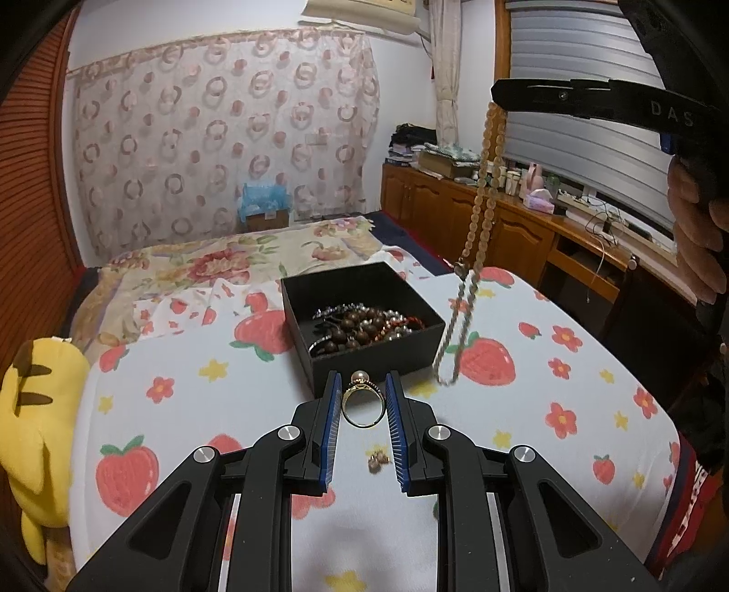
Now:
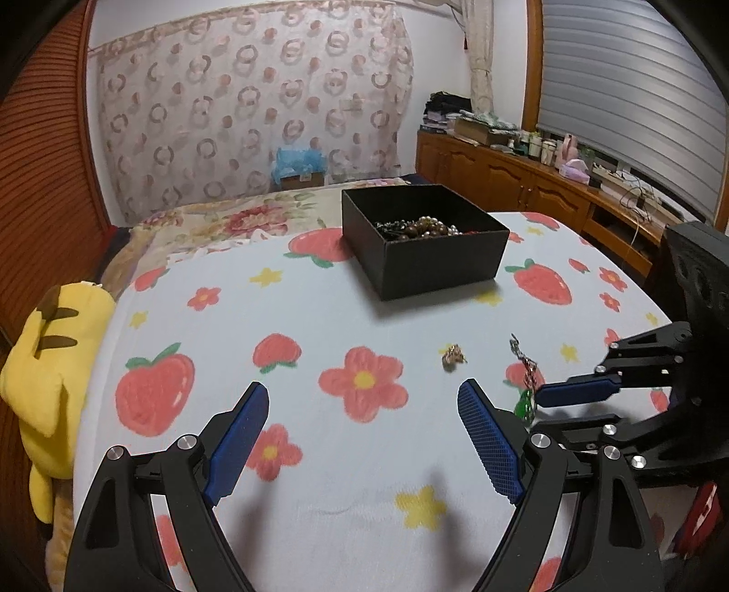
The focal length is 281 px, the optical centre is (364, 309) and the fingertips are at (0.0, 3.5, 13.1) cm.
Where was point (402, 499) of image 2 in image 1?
[330, 579]
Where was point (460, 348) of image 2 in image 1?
[385, 451]
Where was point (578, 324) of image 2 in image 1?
[519, 404]
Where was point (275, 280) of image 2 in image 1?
[221, 375]
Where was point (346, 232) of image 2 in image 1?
[287, 318]
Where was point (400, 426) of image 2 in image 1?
[328, 522]
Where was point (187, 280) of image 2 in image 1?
[144, 366]
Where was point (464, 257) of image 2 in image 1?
[395, 356]
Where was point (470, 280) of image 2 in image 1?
[405, 371]
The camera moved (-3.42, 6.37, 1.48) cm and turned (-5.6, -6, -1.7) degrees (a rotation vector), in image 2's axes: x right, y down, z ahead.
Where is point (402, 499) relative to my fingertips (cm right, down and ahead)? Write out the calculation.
Match in image 1: (330, 579)
Lens distortion: too large to triangulate
Depth ≈ 12.2 cm
Right of the camera ≈ 2.0 cm
Down from the camera ≈ 10.0 cm
From the fingertips = (right, down, depth) - fingertips = (2.0, 10.0, 12.2) - (0.0, 3.5, 13.1) = (2.0, 6.5, -0.9) cm
Between the fingers? no
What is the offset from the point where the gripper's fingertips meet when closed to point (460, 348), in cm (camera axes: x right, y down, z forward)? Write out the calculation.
Match in image 1: (385, 451)
Lens distortion: too large to triangulate
Depth ≈ 19.9 cm
Right of the camera ≈ 7.1 cm
Down from the camera ≈ 2.9 cm
From the fingertips = (right, down, depth) - fingertips = (7.1, 2.9, 19.9) - (0.0, 3.5, 13.1) = (7.1, -0.6, 6.8) cm
Between the fingers? no
